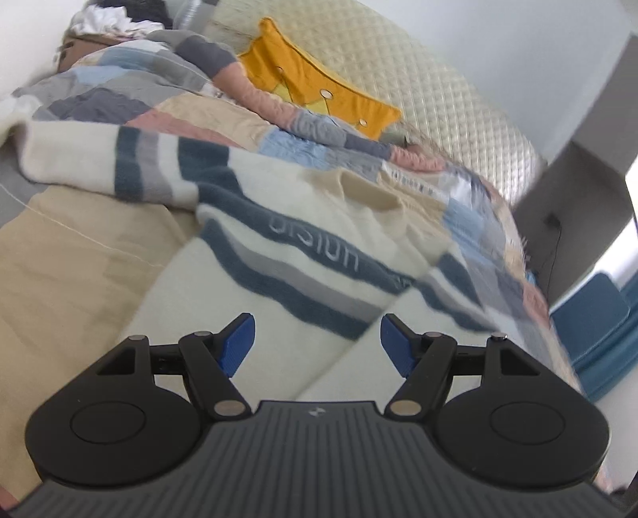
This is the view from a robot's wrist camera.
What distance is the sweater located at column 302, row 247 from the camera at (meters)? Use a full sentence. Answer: In this image, the depth of the sweater located at column 302, row 247 is roughly 0.374 m.
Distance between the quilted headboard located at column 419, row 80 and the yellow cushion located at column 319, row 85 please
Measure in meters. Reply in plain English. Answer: Straight-line distance, the quilted headboard located at column 419, row 80 to the yellow cushion located at column 319, row 85: 0.459 m.
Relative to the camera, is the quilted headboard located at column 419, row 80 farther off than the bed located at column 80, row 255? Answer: Yep
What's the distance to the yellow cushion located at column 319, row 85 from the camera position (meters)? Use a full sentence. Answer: The yellow cushion located at column 319, row 85 is at a depth of 0.973 m.
